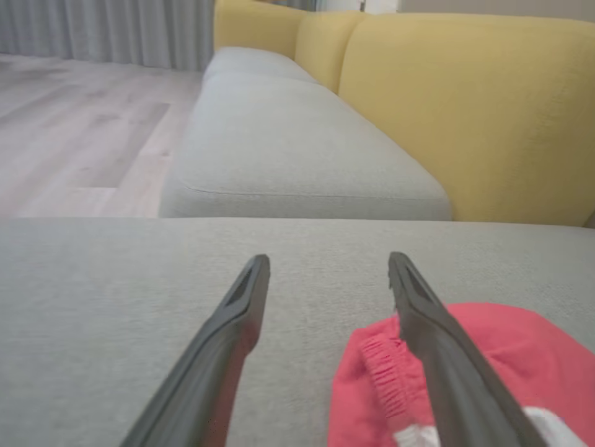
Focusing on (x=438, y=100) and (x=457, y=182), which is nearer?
(x=457, y=182)

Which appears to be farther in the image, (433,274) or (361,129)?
(361,129)

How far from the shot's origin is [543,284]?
0.981ft

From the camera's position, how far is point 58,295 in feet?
0.789

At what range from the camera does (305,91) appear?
1147 millimetres

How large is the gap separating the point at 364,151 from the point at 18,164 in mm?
1292

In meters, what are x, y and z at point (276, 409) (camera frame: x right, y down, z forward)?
(-0.012, 0.111, 0.176)

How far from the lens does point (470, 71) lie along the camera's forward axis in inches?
24.83

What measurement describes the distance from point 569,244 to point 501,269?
19.0 centimetres

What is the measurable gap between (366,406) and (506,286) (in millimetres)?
233

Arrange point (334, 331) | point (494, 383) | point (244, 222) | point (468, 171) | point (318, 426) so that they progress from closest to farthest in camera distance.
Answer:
point (494, 383) < point (318, 426) < point (334, 331) < point (244, 222) < point (468, 171)

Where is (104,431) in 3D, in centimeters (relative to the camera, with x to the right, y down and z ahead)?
(-10.4, 11.1, 16.2)

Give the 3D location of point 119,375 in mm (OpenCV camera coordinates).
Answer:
(-109, 94, 189)

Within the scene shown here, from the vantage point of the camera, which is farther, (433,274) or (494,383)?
(433,274)

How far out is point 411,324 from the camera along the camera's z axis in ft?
0.260

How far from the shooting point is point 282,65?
1837mm

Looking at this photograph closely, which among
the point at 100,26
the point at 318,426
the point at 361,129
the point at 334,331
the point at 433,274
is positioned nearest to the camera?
the point at 318,426

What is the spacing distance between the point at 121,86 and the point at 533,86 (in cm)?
262.9

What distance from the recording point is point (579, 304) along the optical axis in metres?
0.277

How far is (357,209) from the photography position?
53.9cm

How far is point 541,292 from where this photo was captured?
0.287 meters

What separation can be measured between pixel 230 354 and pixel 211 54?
145.91 inches

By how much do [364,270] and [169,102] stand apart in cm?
224.3
